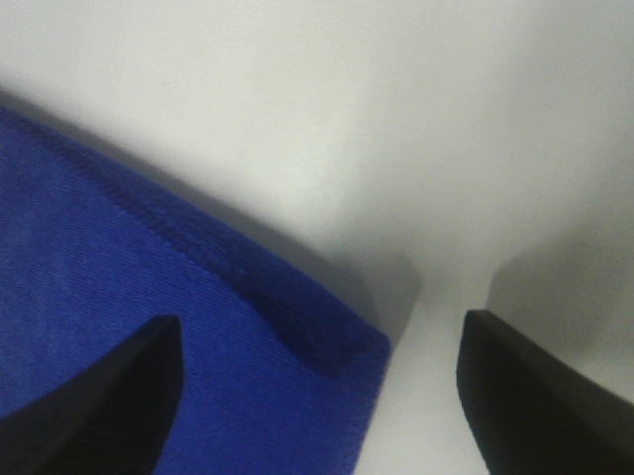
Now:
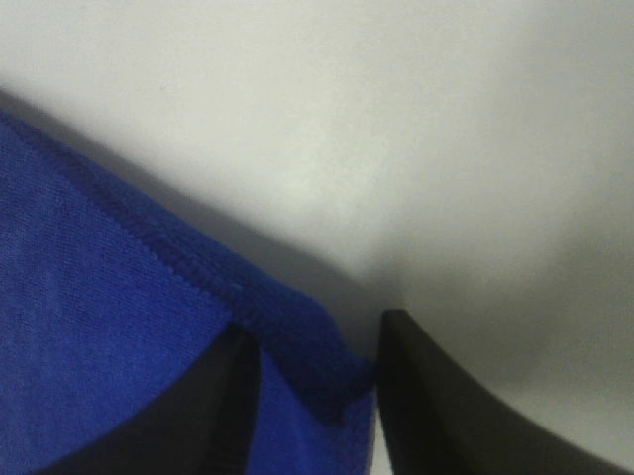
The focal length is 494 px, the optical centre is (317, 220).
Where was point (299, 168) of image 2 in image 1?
[297, 164]
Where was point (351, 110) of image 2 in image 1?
[348, 110]
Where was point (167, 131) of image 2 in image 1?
[169, 126]
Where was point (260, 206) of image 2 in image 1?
[258, 199]
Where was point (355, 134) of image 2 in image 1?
[351, 133]
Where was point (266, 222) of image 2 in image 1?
[264, 215]
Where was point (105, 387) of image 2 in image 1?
hidden
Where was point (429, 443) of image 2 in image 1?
on the gripper
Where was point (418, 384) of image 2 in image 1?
on the gripper
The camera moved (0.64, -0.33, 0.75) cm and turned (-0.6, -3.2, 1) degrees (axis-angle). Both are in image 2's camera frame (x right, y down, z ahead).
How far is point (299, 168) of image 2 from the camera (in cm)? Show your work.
Match in image 1: (297, 164)
Lens distortion: small
Without the rotation = (297, 164) rotated by (0.6, 3.2, -1) degrees = (324, 159)
Shift in x = 324 − 299 = 25 px
Pixels from centre = 324 − 317 = 7 px
Depth = (focal length × move right − pixels from centre × move ahead) ÷ shift = (494 × 0.64 − 7 × 0.75) ÷ 25 = (316.16 − 5.25) ÷ 25 = 310.91 ÷ 25 = 12.4 cm
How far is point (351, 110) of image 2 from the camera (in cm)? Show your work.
Match in image 1: (348, 110)
Lens distortion: small
Without the rotation = (348, 110) rotated by (0.6, 3.2, -1) degrees = (374, 103)
Shift in x = 374 − 351 = 23 px
Pixels from centre = 374 − 317 = 57 px
Depth = (focal length × move right − pixels from centre × move ahead) ÷ shift = (494 × 0.64 − 57 × 0.75) ÷ 23 = (316.16 − 42.75) ÷ 23 = 273.41 ÷ 23 = 11.9 cm
